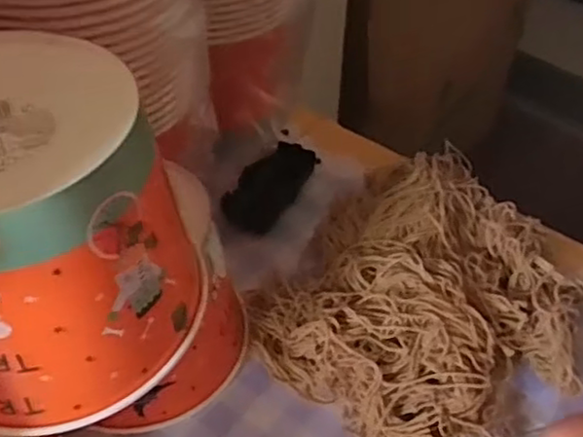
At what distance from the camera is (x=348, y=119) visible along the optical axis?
117.9 cm

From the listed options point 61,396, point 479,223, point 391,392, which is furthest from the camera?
point 479,223

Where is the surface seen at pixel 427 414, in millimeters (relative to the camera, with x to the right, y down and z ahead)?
(93, 134, 453)

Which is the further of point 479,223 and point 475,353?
point 479,223

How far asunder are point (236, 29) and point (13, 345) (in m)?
0.364

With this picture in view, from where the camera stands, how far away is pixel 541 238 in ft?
1.891

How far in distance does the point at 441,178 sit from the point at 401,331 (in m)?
0.158

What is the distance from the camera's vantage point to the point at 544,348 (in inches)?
19.60

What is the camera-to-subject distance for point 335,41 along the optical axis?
1029 mm

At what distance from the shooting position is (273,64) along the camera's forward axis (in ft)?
2.122

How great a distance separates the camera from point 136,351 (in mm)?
335

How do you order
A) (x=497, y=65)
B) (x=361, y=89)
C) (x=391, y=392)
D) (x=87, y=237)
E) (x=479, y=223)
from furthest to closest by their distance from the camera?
(x=497, y=65)
(x=361, y=89)
(x=479, y=223)
(x=391, y=392)
(x=87, y=237)

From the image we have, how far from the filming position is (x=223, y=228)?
0.619 meters

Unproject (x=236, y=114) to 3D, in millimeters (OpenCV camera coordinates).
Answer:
(-50, -96, 625)

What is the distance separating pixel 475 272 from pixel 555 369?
92 millimetres

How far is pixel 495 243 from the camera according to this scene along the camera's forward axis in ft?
1.788

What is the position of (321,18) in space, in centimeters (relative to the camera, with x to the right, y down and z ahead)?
(4.6, -29.9, 100.3)

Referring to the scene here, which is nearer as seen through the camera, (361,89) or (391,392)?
(391,392)

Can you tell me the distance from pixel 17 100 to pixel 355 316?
267 mm

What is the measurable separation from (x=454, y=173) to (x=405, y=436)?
0.242m

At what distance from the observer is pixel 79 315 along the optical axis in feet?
0.988

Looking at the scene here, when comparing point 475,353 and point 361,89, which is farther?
point 361,89

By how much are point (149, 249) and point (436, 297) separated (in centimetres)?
23.6
